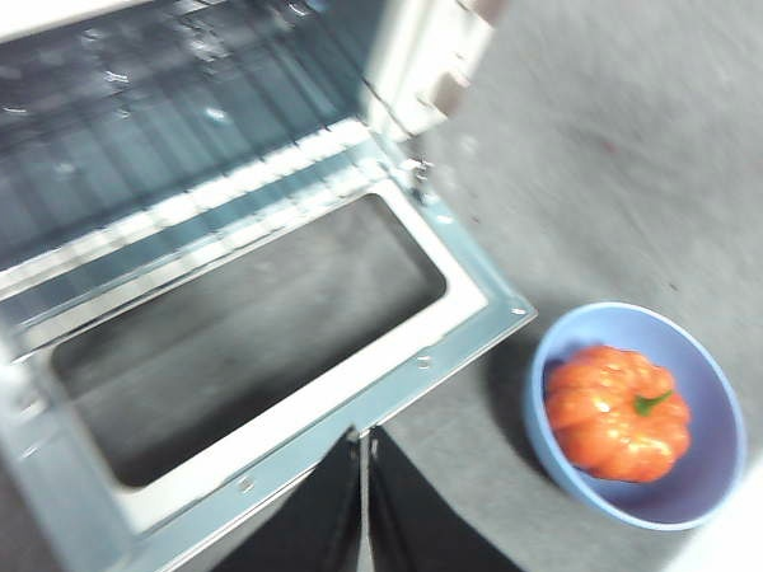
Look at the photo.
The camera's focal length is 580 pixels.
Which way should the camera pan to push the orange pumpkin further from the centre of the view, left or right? left
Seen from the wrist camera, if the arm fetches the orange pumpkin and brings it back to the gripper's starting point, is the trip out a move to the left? no
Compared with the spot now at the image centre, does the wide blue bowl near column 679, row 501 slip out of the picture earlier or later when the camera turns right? later
